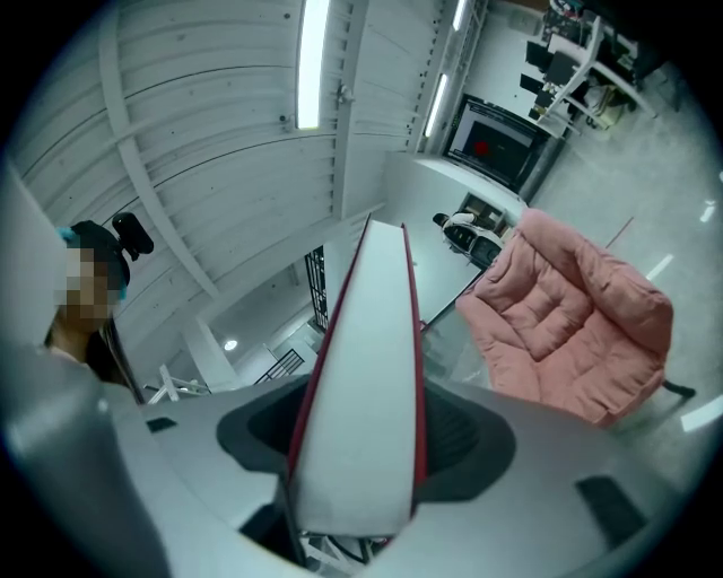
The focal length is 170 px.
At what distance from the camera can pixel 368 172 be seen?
96.74 inches

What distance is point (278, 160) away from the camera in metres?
1.364

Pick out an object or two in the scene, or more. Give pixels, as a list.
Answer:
- armchair (575, 317)

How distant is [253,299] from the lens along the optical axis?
432.2 centimetres

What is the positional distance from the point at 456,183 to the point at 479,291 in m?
2.314

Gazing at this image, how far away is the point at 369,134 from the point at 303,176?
4.018 feet

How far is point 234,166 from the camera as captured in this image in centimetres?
107.3

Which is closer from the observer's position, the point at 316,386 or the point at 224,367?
the point at 316,386

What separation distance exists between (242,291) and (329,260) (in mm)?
1918

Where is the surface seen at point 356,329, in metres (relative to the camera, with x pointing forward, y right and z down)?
(0.108, -0.004, 0.024)

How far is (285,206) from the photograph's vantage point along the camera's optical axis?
179.5 cm

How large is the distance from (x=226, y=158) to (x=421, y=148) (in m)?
3.644

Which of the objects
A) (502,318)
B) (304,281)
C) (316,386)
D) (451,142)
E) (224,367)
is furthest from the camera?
(304,281)

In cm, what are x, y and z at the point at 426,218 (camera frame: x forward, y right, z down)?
(282.0, 113.6, -131.1)

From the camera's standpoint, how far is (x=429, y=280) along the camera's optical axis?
11.676 feet

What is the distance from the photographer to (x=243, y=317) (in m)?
4.313

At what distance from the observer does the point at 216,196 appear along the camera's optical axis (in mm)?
1115
